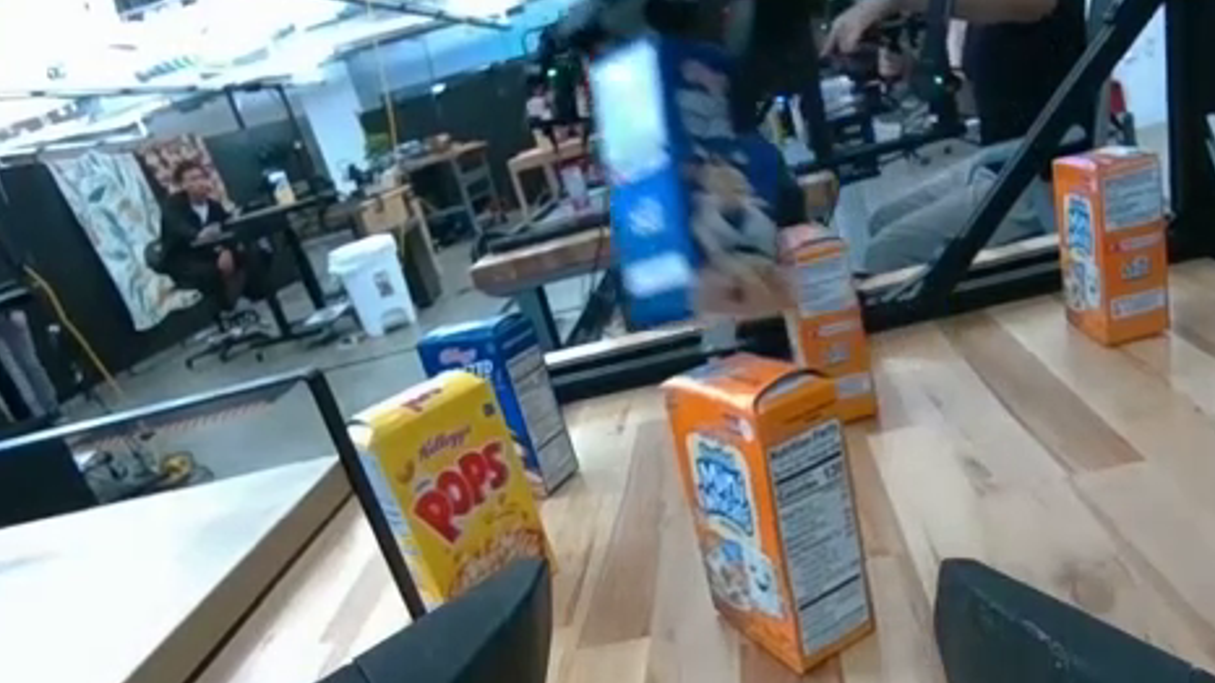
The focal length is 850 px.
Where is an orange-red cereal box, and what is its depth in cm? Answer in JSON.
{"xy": [825, 319], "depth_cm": 54.8}
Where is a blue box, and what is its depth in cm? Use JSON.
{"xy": [491, 345], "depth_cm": 55.5}
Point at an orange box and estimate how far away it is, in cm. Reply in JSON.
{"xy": [752, 405], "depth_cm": 31.6}
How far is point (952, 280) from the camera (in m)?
0.720
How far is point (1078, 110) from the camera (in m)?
0.658
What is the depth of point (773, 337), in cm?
74.1
